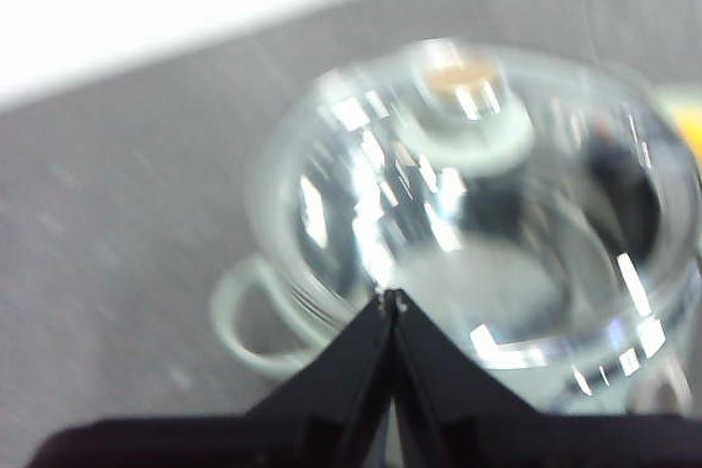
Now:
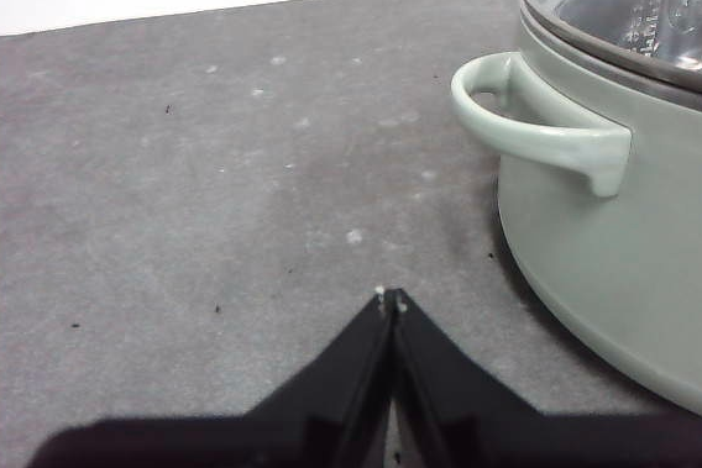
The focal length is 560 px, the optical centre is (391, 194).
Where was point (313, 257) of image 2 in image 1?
[144, 402]
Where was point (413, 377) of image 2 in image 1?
on the gripper
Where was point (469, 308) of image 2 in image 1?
hidden
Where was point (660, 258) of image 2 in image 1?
hidden
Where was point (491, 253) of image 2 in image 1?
hidden
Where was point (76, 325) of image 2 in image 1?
out of view
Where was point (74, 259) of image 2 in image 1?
out of view
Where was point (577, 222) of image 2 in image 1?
hidden
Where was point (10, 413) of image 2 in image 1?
out of view
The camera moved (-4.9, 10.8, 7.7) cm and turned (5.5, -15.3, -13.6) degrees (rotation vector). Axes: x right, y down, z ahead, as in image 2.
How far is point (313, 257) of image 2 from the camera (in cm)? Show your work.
Match in image 1: (144, 402)
Lens distortion: small
Without the rotation = (144, 402) rotated by (-5.5, 15.3, 13.6) degrees = (256, 399)
Disparity in y = 399 - 257 = 142 px
Pixels from centre = 399 - 194 = 205 px
Depth = (focal length * move down - pixels from centre * move ahead) / disparity = (560 * 10.8 - 205 * 7.7) / 142 = (6048 - 1578.5) / 142 = 4469.5 / 142 = 31.5 cm
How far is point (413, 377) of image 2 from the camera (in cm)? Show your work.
Match in image 1: it moves with the camera, so can't triangulate
Estimated depth ≈ 9.1 cm
